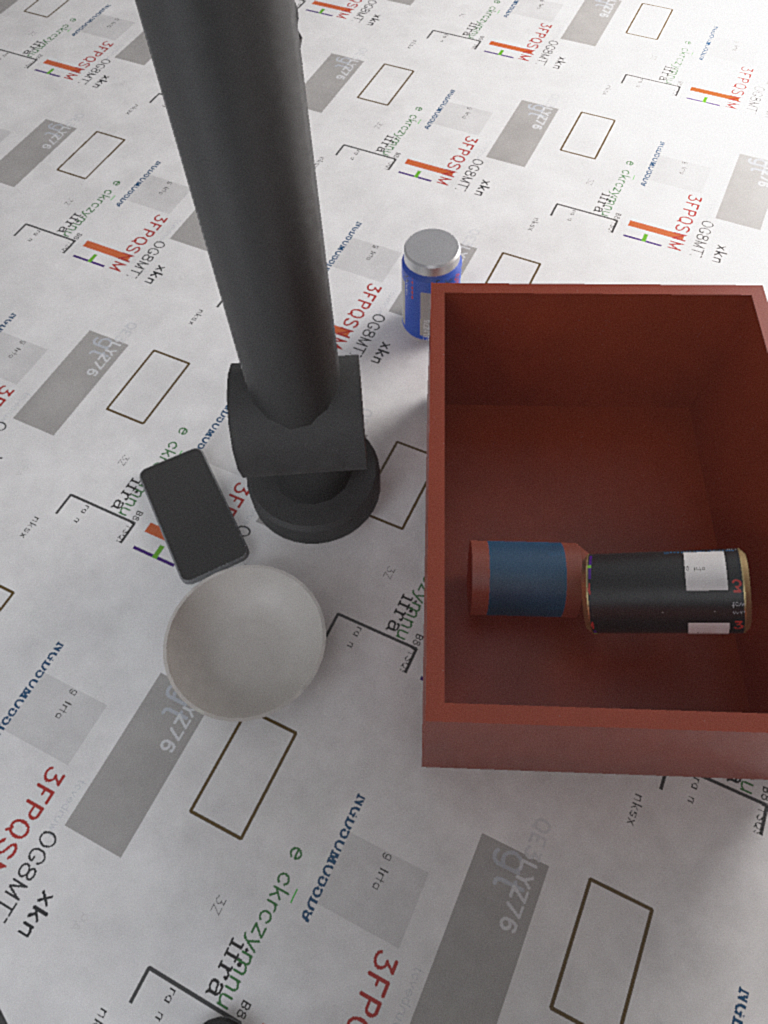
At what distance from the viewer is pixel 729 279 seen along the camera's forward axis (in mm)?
896

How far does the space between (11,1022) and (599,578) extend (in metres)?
0.562

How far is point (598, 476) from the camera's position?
0.761 metres

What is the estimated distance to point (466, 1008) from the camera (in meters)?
0.544

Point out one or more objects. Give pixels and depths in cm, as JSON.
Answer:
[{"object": "can", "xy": [667, 592], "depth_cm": 55.9}, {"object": "phone", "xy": [193, 516], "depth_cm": 74.7}]

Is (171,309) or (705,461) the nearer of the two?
(705,461)

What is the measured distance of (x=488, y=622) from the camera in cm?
68.7

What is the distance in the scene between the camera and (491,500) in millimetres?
751

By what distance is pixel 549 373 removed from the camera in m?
0.759

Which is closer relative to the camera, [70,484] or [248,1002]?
[248,1002]

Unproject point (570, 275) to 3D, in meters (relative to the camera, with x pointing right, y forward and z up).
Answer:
(0.232, 0.907, 0.295)

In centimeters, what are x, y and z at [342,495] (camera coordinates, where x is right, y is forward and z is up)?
(-4.1, 72.2, 1.6)

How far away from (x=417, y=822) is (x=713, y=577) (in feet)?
1.017

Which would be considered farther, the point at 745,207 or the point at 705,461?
the point at 745,207

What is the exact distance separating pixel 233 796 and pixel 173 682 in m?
0.110

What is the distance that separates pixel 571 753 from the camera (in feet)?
1.813

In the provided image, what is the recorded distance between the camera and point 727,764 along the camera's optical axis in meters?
0.565

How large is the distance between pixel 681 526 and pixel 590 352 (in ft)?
0.646
